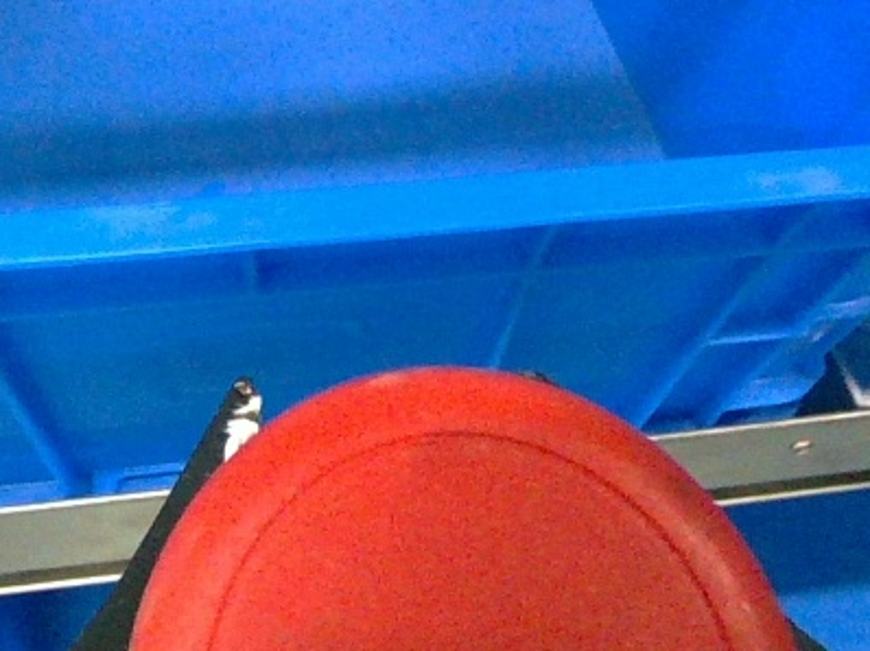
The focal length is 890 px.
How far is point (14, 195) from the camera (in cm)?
40.3
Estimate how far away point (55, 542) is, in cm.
30.2
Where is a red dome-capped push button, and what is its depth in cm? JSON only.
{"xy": [440, 540], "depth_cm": 6.3}
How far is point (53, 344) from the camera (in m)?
0.215
